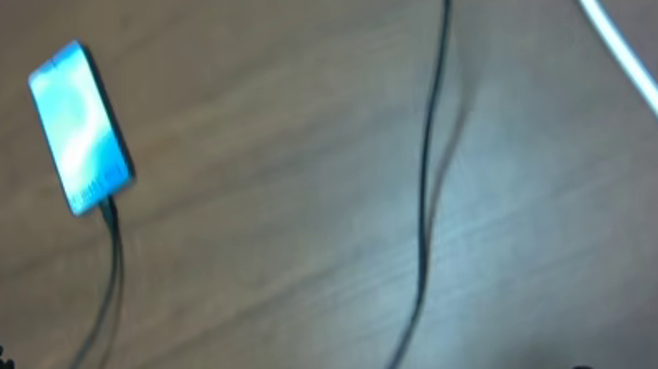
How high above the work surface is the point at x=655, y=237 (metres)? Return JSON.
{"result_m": 0.000}

